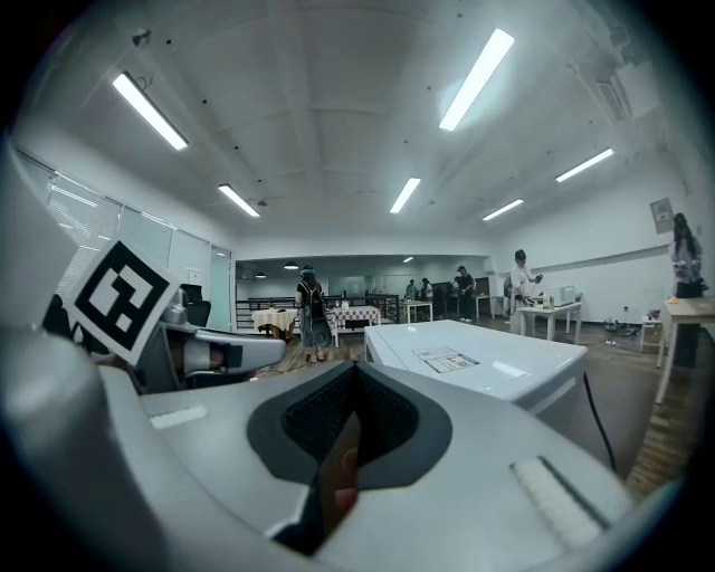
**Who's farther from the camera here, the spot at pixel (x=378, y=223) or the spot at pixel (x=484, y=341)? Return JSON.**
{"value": "spot at pixel (x=378, y=223)"}

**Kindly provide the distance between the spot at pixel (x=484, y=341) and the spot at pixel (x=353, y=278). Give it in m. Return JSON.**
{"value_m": 5.09}

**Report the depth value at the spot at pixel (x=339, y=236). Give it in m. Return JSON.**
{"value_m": 4.56}

